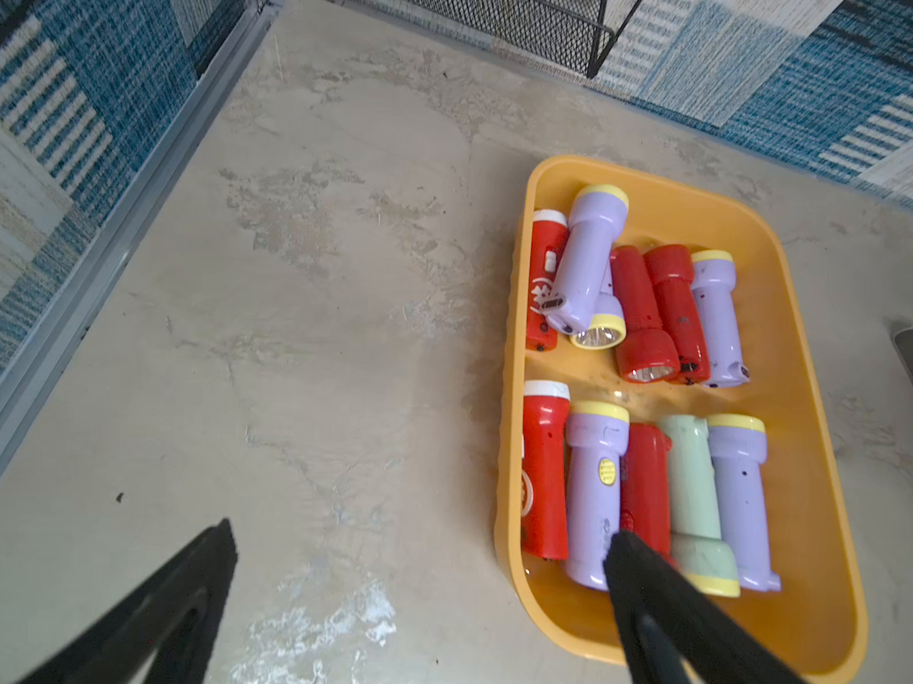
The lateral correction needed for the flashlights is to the right.
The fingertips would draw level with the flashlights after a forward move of 5.5 inches.
